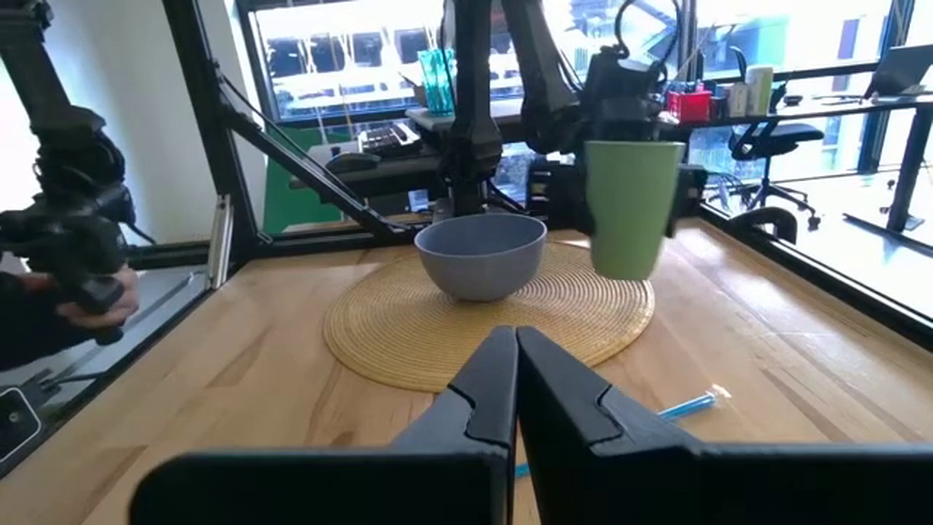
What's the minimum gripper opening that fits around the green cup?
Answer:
Maybe 6.6 cm.
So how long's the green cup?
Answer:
Maybe 11.8 cm.
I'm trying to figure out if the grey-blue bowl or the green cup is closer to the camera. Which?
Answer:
The closer one is the green cup.
